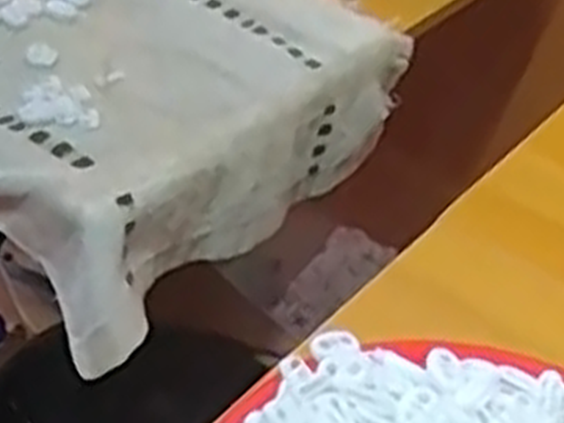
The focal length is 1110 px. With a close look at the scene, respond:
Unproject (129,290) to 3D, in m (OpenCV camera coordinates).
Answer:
(-0.081, 0.042, 0.591)

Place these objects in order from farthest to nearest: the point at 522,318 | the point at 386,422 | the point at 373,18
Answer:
1. the point at 373,18
2. the point at 522,318
3. the point at 386,422

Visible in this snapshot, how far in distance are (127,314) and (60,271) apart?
0.154 ft

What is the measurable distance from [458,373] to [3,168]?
0.261 meters

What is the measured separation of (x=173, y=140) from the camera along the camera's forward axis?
635mm

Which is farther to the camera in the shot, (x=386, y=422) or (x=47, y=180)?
(x=47, y=180)

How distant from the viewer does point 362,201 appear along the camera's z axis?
3.683ft

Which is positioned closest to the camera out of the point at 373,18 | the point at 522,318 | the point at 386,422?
the point at 386,422

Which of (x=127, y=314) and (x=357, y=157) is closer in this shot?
(x=127, y=314)

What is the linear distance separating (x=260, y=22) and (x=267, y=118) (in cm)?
9.4

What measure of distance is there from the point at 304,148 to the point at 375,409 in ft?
0.898

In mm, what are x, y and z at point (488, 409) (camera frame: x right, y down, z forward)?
(81, 79, 472)

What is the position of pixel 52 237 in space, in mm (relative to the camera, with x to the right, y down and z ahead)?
(-125, 15, 602)

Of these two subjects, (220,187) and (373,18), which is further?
(373,18)

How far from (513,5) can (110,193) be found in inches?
22.14

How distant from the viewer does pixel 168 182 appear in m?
0.608

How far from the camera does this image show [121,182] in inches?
23.73

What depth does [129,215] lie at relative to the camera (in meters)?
0.585

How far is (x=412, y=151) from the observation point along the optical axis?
110.2 centimetres

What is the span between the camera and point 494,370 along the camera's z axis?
1.626 feet

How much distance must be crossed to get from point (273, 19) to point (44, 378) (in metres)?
0.291

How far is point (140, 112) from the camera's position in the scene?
64.7cm

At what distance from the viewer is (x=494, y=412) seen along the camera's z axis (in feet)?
1.544
